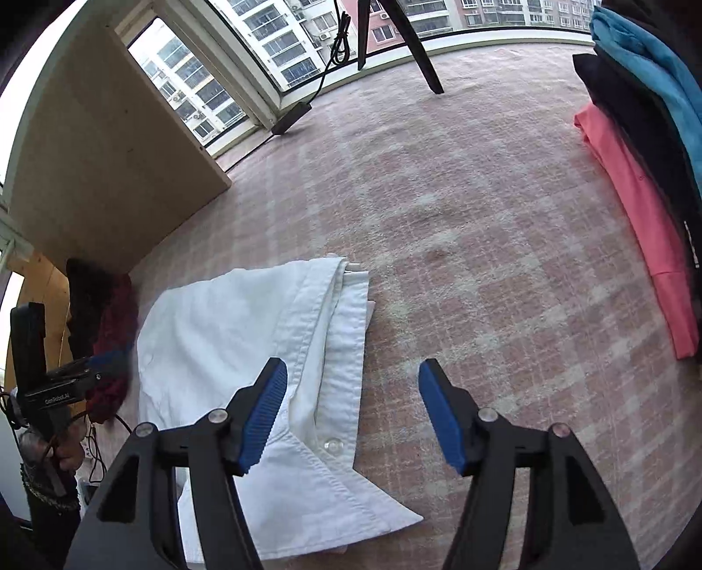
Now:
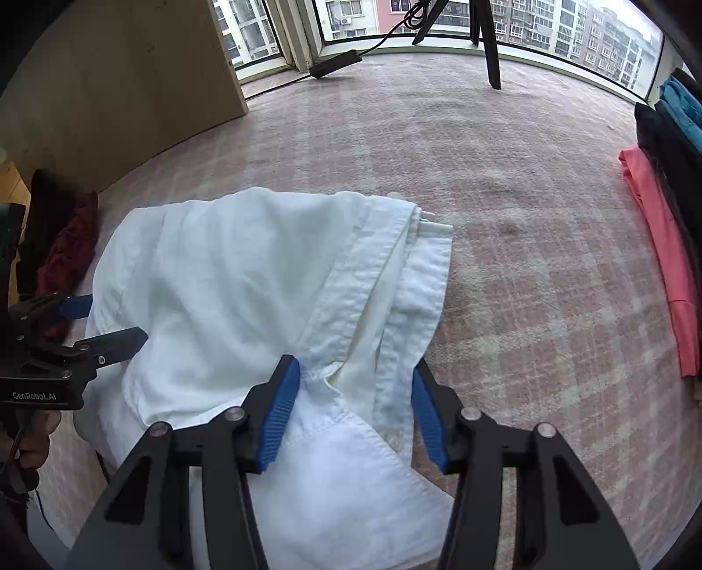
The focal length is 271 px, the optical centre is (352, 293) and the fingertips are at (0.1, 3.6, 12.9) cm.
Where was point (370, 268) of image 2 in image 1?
[308, 320]
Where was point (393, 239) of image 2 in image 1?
[323, 294]
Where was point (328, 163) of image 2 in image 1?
[289, 229]
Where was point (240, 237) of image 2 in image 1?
[225, 309]
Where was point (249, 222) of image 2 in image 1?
[230, 297]
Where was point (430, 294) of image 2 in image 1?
[352, 333]
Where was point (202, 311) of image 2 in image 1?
[206, 363]
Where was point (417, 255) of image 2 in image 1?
[342, 302]
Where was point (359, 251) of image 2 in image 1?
[300, 307]
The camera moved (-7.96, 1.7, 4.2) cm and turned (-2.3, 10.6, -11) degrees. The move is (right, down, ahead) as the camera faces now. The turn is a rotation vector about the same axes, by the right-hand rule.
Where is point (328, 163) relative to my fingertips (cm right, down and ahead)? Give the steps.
In image 1: (289, 229)
Lens distortion: small
Corrected for the turn = (289, 229) rotated by (2.3, -10.6, 11) degrees = (248, 197)
Shift in x = 248 - 328 = -80 px
Pixels from centre = 248 - 352 = -104 px
Depth = (focal length · move right - pixels from centre · move ahead) / shift = (271 · (-7.96) - (-104) · 4.2) / (-80) = (-2157.16 - (-436.8)) / (-80) = -1720.36 / (-80) = 21.5 cm
Right of the camera ≈ -2.1 cm
Down from the camera ≈ -11.2 cm
Offset = (right, down, depth) - fingertips = (-2.1, -11.2, 21.5) - (0.1, 3.6, 12.9) = (-2.2, -14.8, 8.6) cm
Between the fingers? no
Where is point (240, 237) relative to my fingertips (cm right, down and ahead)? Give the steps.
In image 1: (225, 309)
Lens distortion: too large to triangulate
Estimated depth ≈ 14.1 cm
Right of the camera ≈ -6.3 cm
Down from the camera ≈ -3.1 cm
Offset = (right, down, depth) - fingertips = (-6.3, -3.1, 14.1) - (0.1, 3.6, 12.9) = (-6.4, -6.7, 1.2) cm
Between the fingers? no
